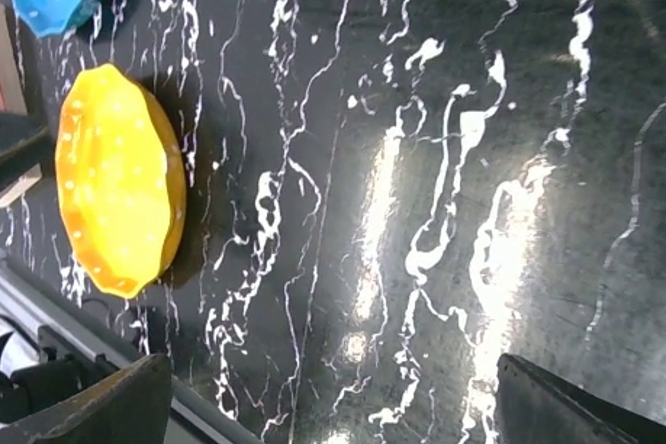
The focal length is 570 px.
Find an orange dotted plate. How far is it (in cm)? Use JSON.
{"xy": [118, 154], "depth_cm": 49.5}
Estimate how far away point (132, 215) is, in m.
0.497
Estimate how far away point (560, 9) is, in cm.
24.6
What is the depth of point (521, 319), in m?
0.282
